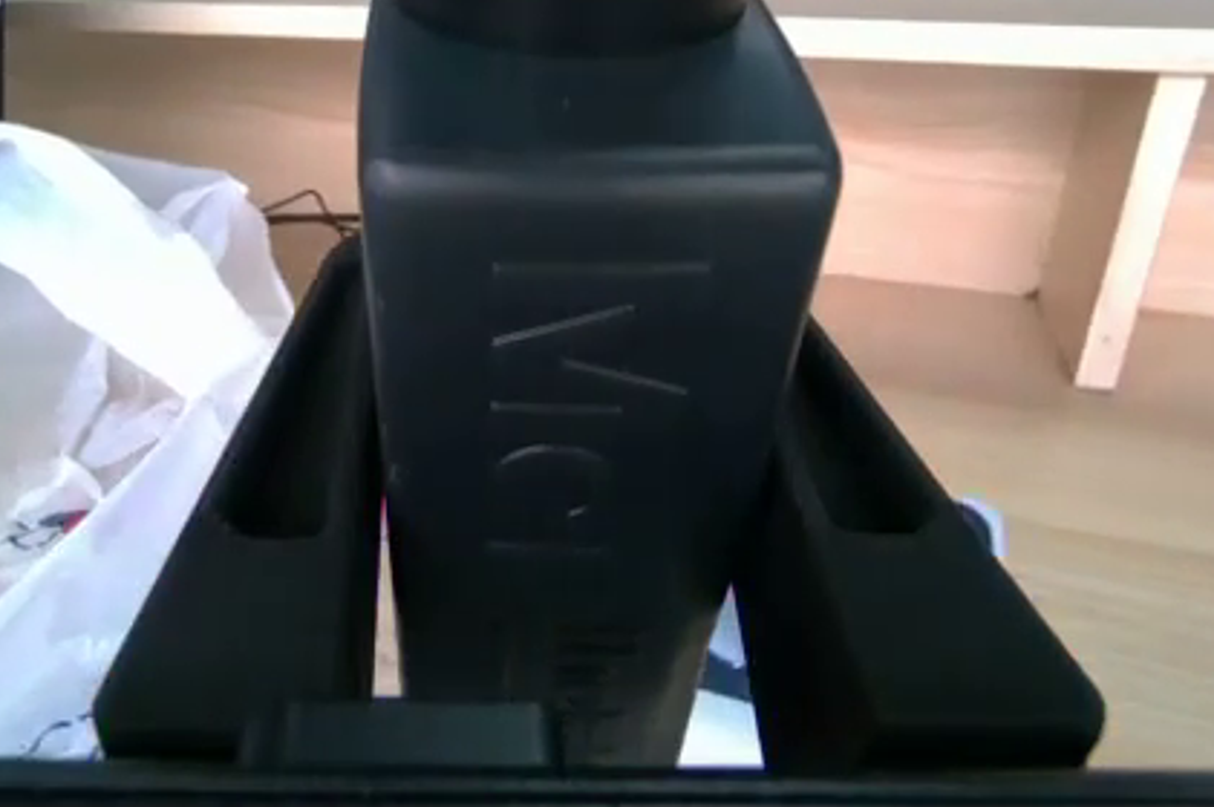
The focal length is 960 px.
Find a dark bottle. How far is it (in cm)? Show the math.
Location: (598, 151)
Endpoints: (367, 270), (817, 270)
Size in the image = 817 - 367 = 450 px
Actual size: about 3.2 cm
Depth = focal length * actual size / size in the image = 960 * 3.2 / 450 = 6.8 cm
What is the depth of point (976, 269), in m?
0.540
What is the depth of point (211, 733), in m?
0.064
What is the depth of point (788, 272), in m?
0.066
